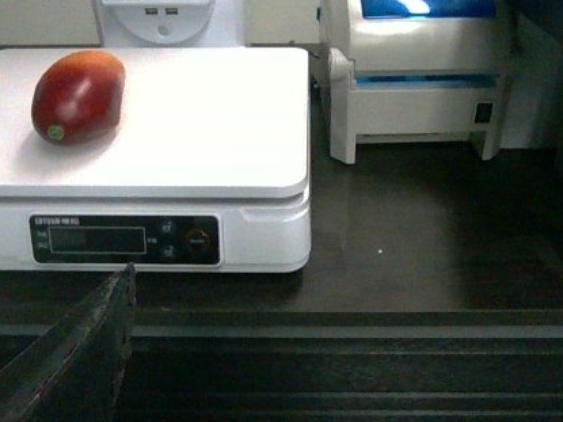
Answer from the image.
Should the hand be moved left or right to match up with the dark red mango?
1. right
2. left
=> 2. left
